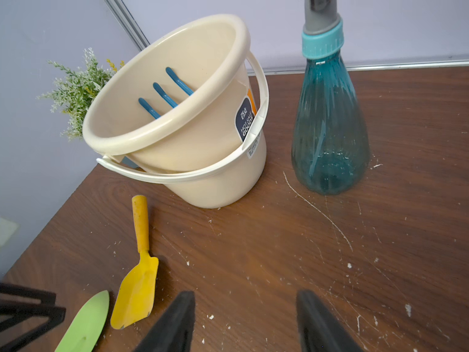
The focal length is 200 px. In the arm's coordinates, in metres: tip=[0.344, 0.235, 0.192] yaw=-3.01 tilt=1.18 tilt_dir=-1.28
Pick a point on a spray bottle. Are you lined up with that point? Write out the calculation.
Spray bottle: at (329, 133)
Spot straight below the gripper: (292, 337)
Offset right in the picture ≈ 0.080 m
Offset up in the picture ≈ 0.155 m
Picture right, in the arm's axes = (cos(yaw), sin(yaw)) = (cos(-3.01), sin(-3.01)) = (-0.991, -0.131)
Picture up, in the arm's axes = (-sin(yaw), cos(yaw)) = (0.131, -0.991)
Move = offset right × picture right + offset up × picture up = 0.080 × (-0.991, -0.131) + 0.155 × (0.131, -0.991) = (-0.059, -0.164) m
Target = tip + move = (0.344, 0.235) + (-0.059, -0.164) = (0.285, 0.071) m
Distance to move = √((-0.059)² + (-0.164)²) = 0.174 m
Lined up (within 0.02 m)? 0.174 ≥ 0.02, so no
